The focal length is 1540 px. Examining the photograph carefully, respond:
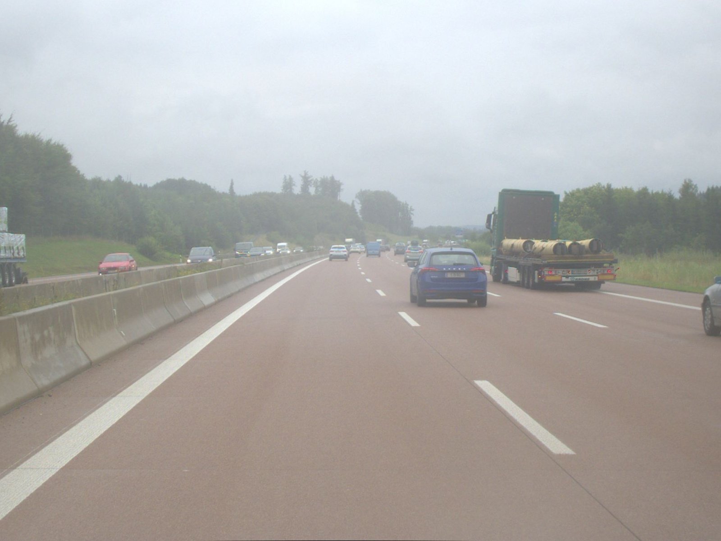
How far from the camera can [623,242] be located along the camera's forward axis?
49959 mm

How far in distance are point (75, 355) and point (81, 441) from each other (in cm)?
593

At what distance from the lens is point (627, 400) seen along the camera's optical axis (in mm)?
15497

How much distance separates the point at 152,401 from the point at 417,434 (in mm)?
3436

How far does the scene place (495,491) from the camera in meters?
9.70

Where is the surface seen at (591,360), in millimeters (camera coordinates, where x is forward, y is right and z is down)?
(20583, 3064, 1188)

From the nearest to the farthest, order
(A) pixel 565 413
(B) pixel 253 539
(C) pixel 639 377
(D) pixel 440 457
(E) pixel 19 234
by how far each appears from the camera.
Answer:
(B) pixel 253 539
(D) pixel 440 457
(A) pixel 565 413
(C) pixel 639 377
(E) pixel 19 234

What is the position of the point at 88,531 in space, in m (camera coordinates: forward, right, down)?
(8.25, -1.45, 1.39)

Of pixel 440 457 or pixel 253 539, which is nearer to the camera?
pixel 253 539

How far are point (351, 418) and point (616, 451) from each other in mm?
2909

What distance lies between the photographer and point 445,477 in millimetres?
10217

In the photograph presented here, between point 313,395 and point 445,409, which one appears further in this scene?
point 313,395

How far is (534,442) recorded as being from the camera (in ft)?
39.4

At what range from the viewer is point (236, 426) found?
13074mm

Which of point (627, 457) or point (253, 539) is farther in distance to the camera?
point (627, 457)

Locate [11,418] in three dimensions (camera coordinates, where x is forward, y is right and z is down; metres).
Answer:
(13.34, -3.02, 1.27)

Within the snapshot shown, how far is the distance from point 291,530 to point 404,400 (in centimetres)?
703

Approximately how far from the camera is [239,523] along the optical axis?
27.9 feet

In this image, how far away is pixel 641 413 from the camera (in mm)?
14324

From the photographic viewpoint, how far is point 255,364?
19.4 metres

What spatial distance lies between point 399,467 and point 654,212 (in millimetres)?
42620

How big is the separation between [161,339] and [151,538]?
16.5m

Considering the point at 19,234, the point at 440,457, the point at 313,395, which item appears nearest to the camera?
the point at 440,457
